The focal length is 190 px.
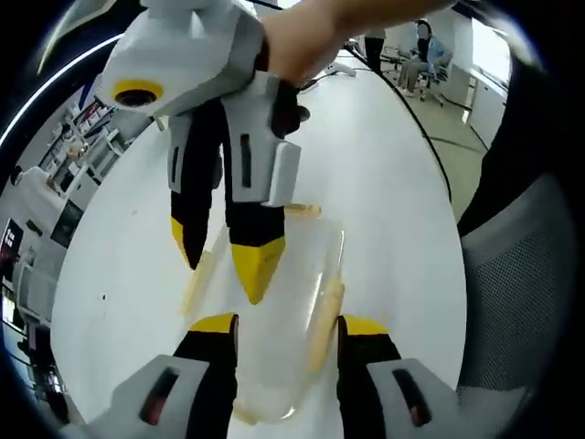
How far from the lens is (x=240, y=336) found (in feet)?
0.59

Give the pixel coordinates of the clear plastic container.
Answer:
[292,293]

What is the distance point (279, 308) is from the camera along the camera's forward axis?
191 mm

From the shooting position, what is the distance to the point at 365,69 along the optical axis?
587mm

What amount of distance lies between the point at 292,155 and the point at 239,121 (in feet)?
0.11

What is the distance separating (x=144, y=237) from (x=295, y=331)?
31.5 centimetres

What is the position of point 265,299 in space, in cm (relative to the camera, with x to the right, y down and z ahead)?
(-2.7, 8.0, 19.9)

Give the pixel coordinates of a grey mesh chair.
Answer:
(516, 302)

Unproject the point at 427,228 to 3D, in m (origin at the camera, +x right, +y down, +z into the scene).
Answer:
(0.176, 0.003, 0.203)

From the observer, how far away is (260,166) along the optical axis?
86 mm

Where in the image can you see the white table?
[393,183]

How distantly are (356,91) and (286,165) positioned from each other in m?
0.55

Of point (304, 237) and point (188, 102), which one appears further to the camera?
point (304, 237)

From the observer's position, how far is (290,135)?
13.84 inches

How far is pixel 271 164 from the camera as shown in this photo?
86 mm

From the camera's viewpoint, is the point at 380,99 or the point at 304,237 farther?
the point at 380,99

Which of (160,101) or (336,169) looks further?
(336,169)

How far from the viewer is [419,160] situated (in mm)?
264

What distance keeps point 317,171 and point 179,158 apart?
212mm

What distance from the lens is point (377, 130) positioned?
32.2 cm
